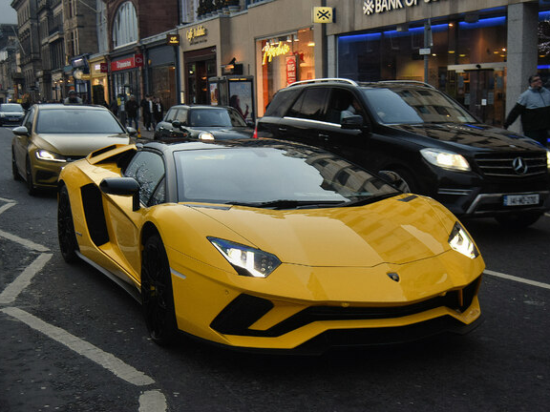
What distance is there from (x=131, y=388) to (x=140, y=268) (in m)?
1.13

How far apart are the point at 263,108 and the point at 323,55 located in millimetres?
5654

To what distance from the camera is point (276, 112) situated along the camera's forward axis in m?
11.4

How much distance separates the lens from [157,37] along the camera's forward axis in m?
45.0

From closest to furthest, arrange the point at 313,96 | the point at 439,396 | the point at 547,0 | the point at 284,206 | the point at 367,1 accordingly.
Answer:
the point at 439,396 → the point at 284,206 → the point at 313,96 → the point at 547,0 → the point at 367,1

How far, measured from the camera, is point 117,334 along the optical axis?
466 cm

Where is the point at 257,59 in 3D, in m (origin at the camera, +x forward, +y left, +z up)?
(31.86, 0.80, 6.65)

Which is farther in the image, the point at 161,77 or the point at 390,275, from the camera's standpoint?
the point at 161,77

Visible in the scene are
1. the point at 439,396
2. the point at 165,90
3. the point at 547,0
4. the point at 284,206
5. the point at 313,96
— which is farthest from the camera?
the point at 165,90

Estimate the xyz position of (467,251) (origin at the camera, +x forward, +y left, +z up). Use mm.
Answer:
(4316, -1188, -280)

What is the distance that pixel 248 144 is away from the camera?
17.7 ft

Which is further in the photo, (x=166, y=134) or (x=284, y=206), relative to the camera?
(x=166, y=134)

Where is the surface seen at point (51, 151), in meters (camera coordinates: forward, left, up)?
(11.64, 3.70, 0.91)

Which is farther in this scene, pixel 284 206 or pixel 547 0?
pixel 547 0

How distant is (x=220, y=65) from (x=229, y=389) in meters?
32.5

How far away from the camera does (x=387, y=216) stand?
4405mm

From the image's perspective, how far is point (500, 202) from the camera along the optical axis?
7.63 m

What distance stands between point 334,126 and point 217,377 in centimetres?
636

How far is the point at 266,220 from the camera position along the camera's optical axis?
415cm

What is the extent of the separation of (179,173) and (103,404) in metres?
1.78

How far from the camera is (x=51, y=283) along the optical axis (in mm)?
6062

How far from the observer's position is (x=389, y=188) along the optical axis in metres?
5.11

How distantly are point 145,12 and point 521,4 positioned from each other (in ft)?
117
